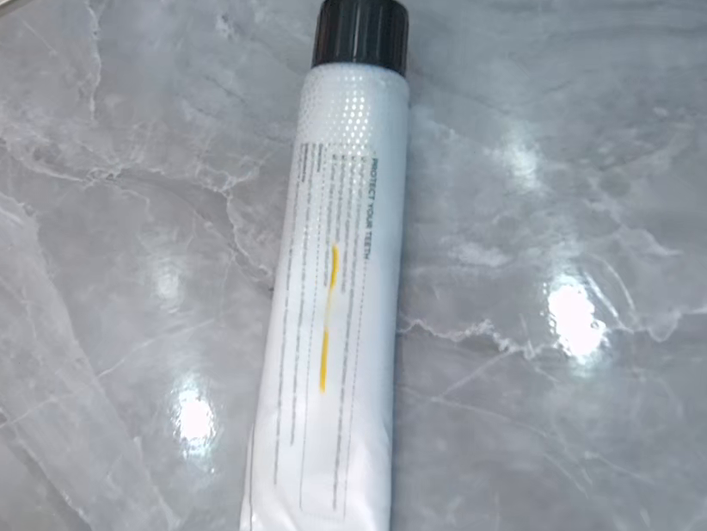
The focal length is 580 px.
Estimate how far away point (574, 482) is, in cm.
16.6
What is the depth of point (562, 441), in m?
0.168
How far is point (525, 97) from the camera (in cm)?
17.9
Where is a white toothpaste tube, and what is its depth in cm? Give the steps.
Location: (316, 459)
Edges: (274, 290), (397, 296)
Span in the image = √((397 - 274)² + (296 - 290)²) = 123 px
Real span ≈ 3.7 cm
Depth = focal length × real span / span in the image = 580 × 3.7 / 123 = 17.4 cm
